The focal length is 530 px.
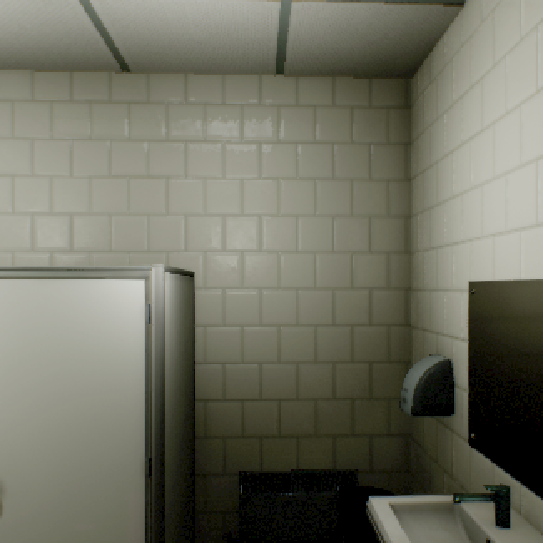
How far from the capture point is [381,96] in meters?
3.68

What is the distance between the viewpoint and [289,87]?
3.66 m

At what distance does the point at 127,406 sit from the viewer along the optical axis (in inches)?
94.3

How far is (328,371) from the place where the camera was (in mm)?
3609

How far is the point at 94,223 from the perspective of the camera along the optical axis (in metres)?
3.60

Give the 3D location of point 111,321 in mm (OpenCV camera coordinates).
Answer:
(-713, 227, 2406)

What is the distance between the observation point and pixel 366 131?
366 centimetres

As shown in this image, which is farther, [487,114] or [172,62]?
[172,62]

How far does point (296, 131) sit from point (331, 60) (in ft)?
1.64

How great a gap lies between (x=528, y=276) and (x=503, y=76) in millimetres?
880

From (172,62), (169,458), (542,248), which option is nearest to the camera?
(542,248)

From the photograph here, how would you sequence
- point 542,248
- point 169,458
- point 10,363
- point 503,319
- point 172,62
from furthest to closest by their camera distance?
point 172,62 > point 169,458 > point 10,363 > point 503,319 > point 542,248

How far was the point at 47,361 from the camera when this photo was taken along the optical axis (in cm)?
240

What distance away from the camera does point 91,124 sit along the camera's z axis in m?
3.63

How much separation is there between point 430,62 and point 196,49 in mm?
1411

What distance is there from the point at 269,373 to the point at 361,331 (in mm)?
687

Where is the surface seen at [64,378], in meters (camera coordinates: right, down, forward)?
(-0.92, 0.48, 2.39)

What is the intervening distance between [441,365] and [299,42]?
200 cm

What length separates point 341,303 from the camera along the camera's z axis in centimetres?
363

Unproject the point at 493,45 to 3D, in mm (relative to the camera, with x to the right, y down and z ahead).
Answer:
(986, -995, 2368)

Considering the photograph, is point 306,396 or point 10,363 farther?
point 306,396

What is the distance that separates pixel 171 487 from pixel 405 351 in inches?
71.2

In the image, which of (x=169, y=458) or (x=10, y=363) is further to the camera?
(x=169, y=458)
